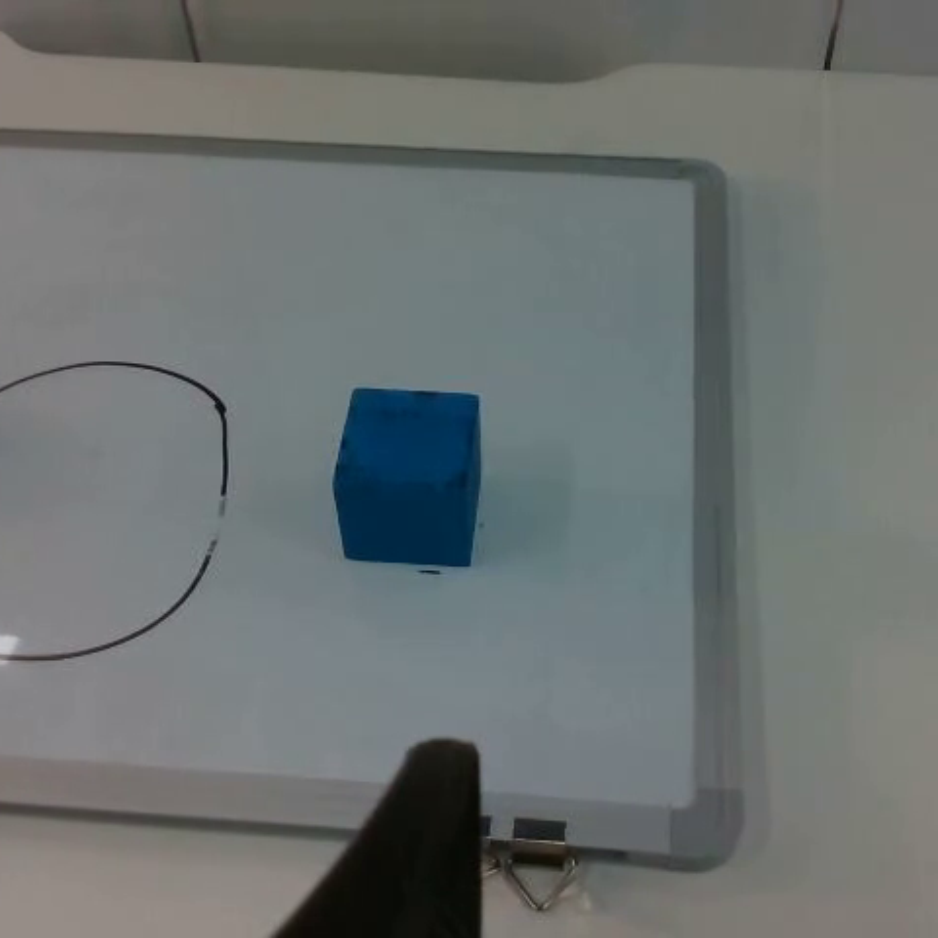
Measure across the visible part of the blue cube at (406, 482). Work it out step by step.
Real span ≈ 6.7 cm
Edges: (402, 562), (411, 391)
Span in the image = √((411 − 402)² + (562 − 391)²) = 171 px
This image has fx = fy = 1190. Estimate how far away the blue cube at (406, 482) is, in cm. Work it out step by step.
Distance from the camera = focal length × real span / span in the image = 1190 × 6.7 / 171 = 46.6 cm
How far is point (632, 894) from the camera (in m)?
0.388
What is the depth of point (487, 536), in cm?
47.6
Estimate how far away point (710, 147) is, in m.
0.649
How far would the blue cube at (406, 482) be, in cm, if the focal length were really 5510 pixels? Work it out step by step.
Distance from the camera = focal length × real span / span in the image = 5510 × 6.7 / 171 = 215.9 cm
